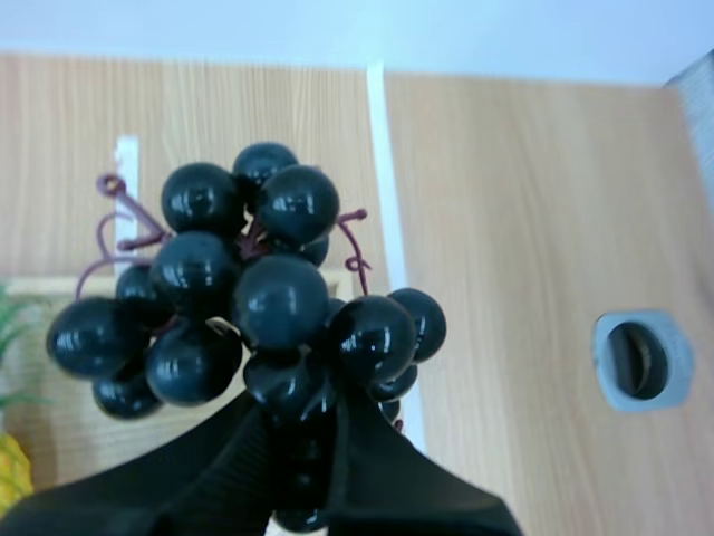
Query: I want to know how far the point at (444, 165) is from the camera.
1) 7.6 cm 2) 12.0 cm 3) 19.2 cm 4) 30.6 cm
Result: 4)
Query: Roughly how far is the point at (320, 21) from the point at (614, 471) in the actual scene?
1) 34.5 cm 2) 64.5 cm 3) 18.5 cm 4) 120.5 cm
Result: 1)
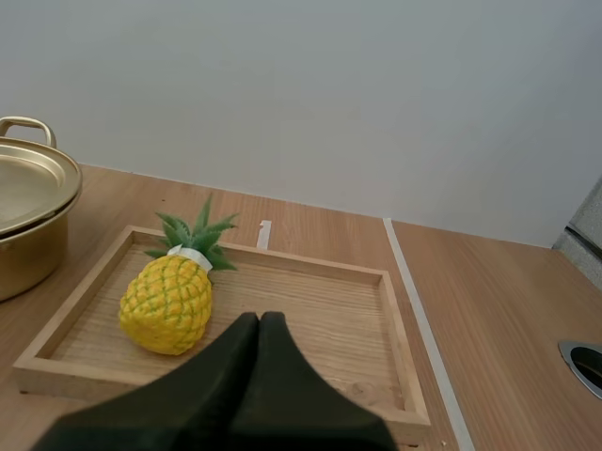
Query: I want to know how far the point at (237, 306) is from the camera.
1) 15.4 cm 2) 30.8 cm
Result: 2)
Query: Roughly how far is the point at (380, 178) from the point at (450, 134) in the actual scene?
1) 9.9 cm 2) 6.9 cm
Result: 1)
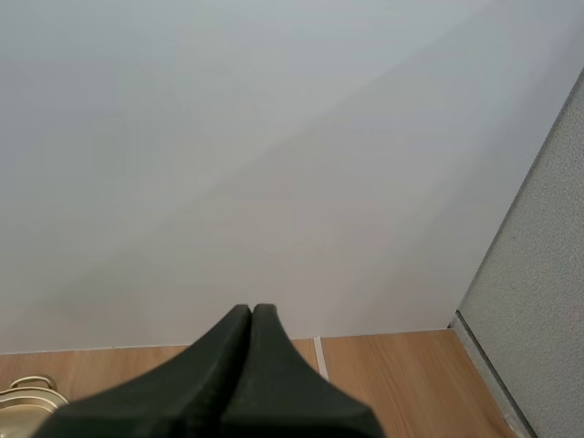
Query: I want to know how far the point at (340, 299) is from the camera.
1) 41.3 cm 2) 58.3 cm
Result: 2)
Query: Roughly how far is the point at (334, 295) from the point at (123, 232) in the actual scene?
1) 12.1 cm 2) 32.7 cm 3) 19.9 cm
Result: 2)
